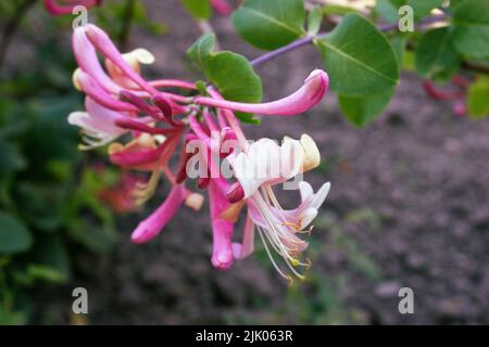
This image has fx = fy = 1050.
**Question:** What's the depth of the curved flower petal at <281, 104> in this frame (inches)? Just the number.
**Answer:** 10.9

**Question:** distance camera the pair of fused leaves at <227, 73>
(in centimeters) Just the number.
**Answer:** 29.3

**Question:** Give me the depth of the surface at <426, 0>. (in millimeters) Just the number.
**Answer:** 314

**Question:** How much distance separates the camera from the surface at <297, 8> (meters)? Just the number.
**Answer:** 0.325

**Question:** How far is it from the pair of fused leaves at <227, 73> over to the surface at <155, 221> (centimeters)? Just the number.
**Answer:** 5.0

